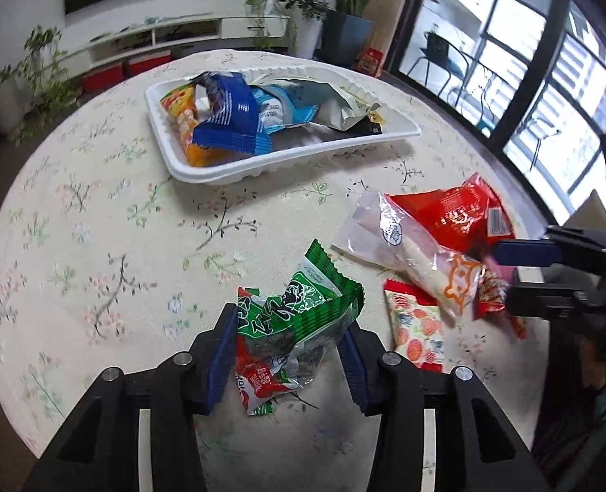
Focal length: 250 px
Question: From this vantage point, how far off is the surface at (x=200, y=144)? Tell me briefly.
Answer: The depth is 18 centimeters.

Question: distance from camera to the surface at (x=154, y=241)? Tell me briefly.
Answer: Close to 16 centimeters.

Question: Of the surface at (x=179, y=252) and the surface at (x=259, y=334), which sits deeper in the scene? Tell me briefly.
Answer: The more distant is the surface at (x=179, y=252).

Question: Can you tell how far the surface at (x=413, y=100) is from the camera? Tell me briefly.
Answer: Its depth is about 45 centimeters.

